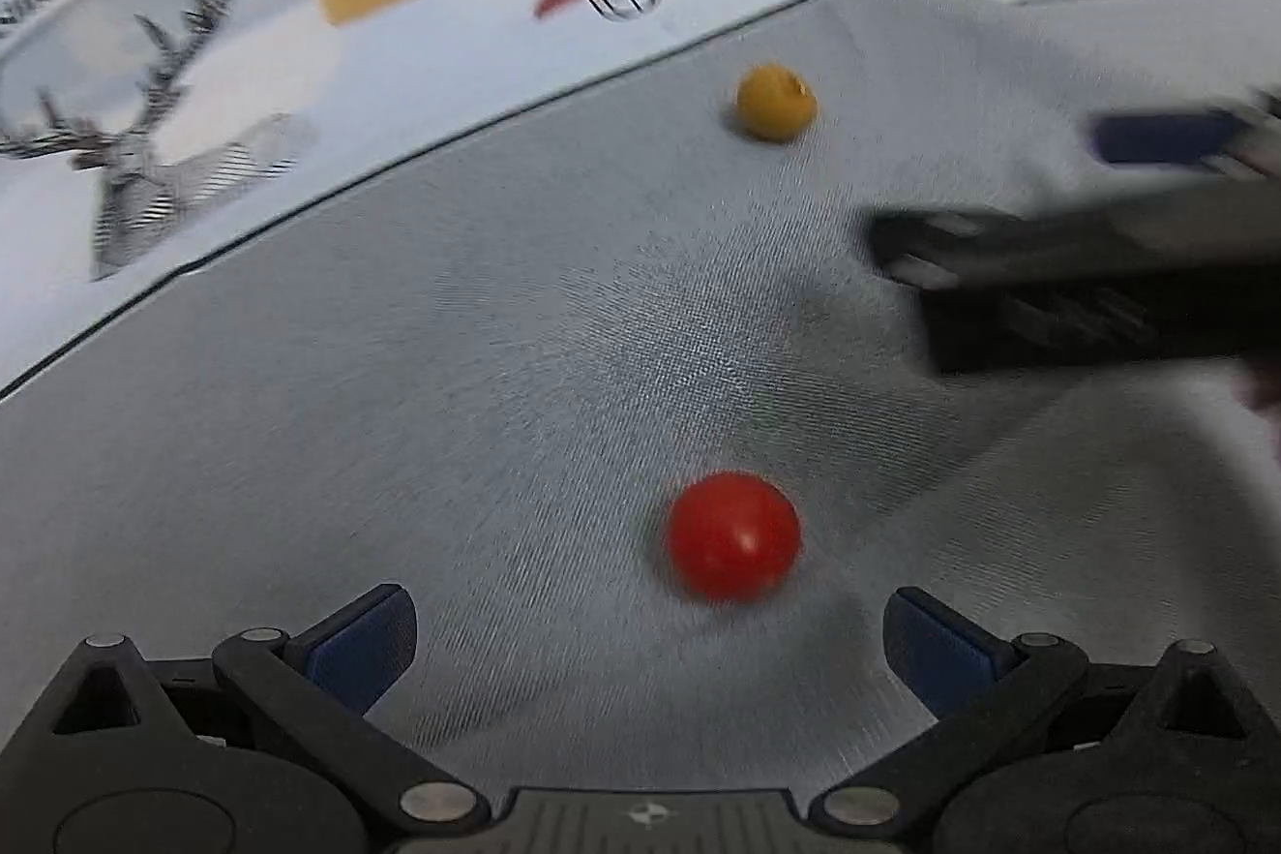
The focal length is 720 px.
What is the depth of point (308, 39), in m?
0.29
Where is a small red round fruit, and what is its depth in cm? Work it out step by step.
Pixel: (734, 537)
Edge pixels: (663, 537), (802, 537)
Size in pixels = 802 - 663 = 139 px
Real size ~ 3.1 cm
Distance = focal length * real size / size in pixels = 720 * 3.1 / 139 = 16.1 cm
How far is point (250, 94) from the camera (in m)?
0.28
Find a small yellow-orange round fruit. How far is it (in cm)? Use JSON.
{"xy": [775, 103], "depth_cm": 22.8}
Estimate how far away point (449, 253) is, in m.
0.22
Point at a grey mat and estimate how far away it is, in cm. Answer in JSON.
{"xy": [483, 390], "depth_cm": 19.8}
